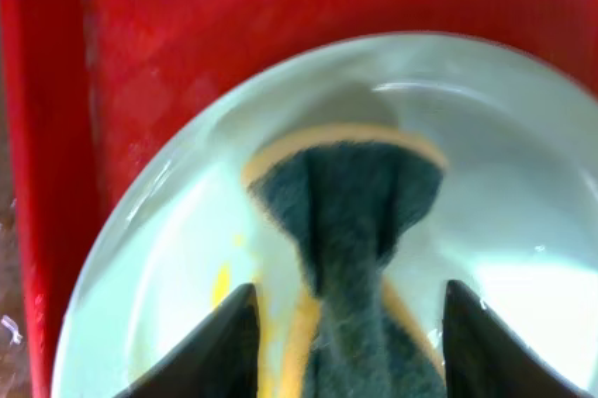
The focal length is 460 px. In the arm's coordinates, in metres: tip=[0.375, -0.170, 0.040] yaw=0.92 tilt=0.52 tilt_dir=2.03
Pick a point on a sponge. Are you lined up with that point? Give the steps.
Sponge: at (346, 208)
Where the gripper would land: (327, 278)
Offset right in the picture ~ 0.004 m
Offset up in the picture ~ 0.017 m
Picture right, in the arm's axes = (cos(yaw), sin(yaw)) = (cos(0.92), sin(0.92)) = (0.606, 0.796)
Picture up, in the arm's axes = (-sin(yaw), cos(yaw)) = (-0.796, 0.606)
Move = offset right * picture right + offset up * picture up = 0.004 * (0.606, 0.796) + 0.017 * (-0.796, 0.606) = (-0.011, 0.013) m
Target = tip + move = (0.375, -0.170) + (-0.011, 0.013) = (0.364, -0.157) m
Distance to move = sqrt((-0.011)**2 + 0.013**2) = 0.017 m
Lined up (within 0.02 m)? 0.017 < 0.02, so yes
